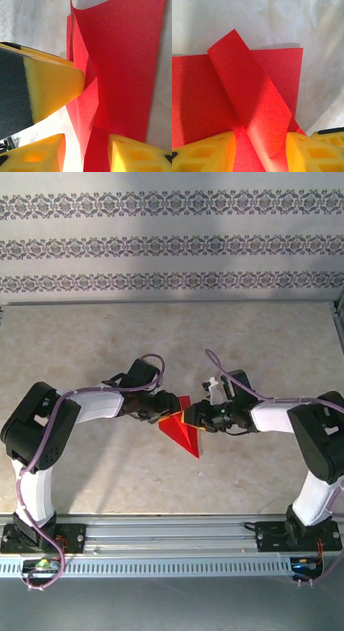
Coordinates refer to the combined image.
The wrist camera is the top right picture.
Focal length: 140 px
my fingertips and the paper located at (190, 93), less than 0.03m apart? Nope.
